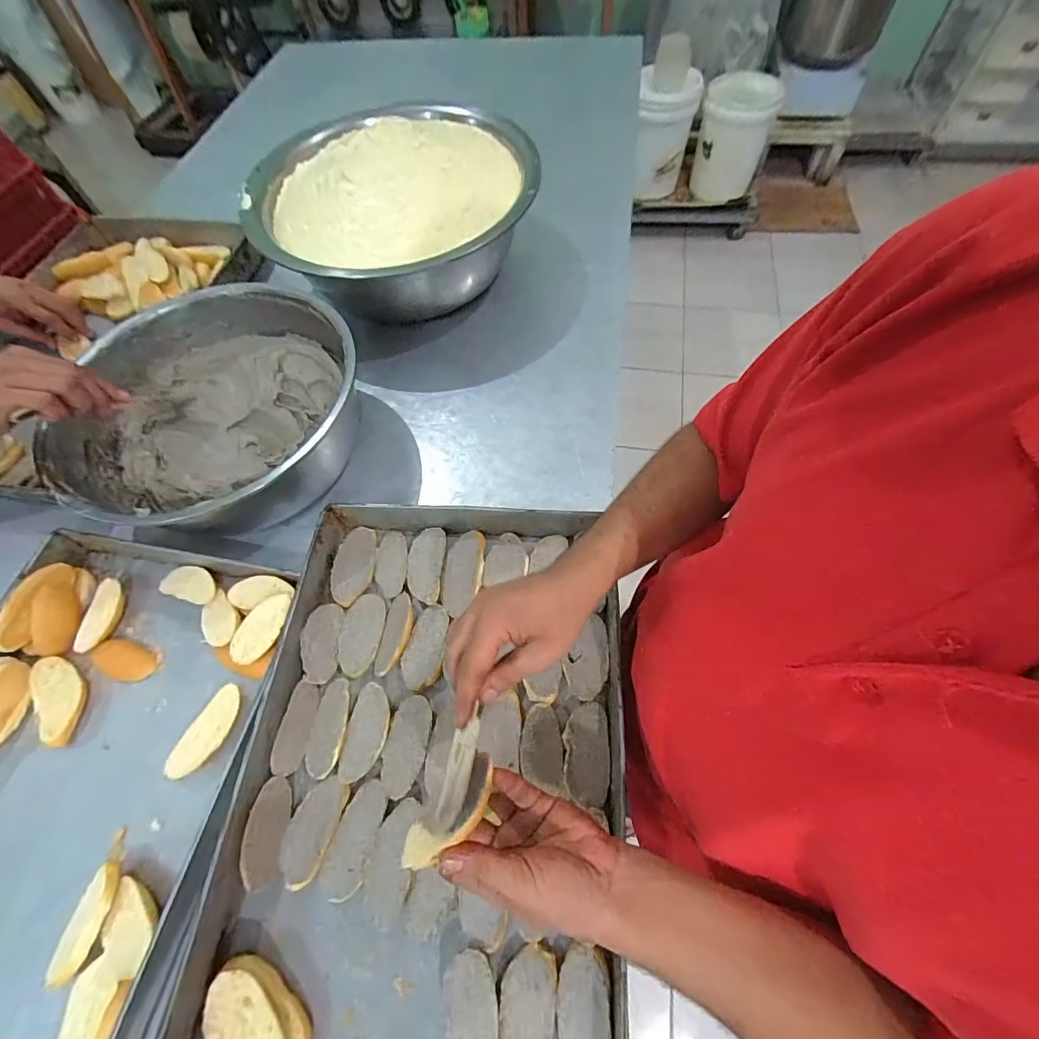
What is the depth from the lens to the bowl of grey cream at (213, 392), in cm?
65.3
